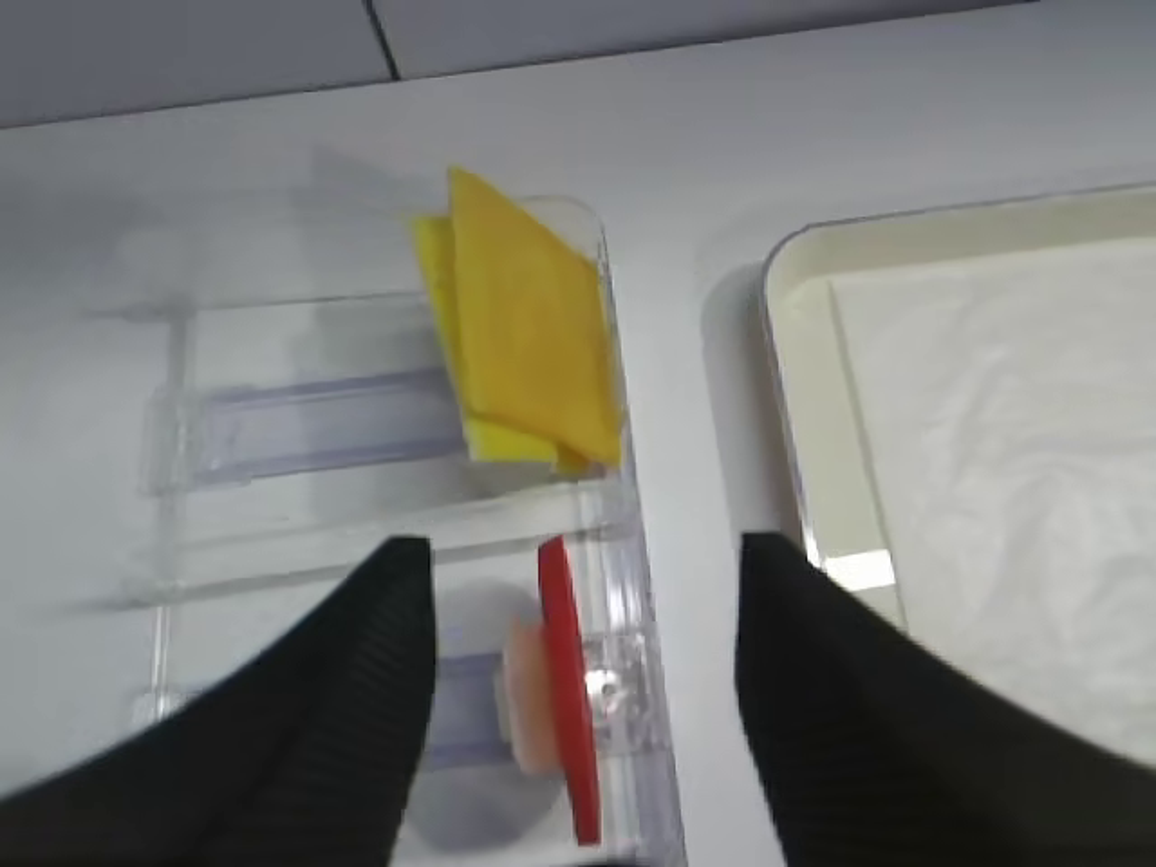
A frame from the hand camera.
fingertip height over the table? 20.2cm
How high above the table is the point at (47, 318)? 0.0cm
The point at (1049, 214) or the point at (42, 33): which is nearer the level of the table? the point at (1049, 214)
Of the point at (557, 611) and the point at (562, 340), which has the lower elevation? the point at (562, 340)
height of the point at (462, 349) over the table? 8.5cm
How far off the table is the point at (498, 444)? 7.3cm
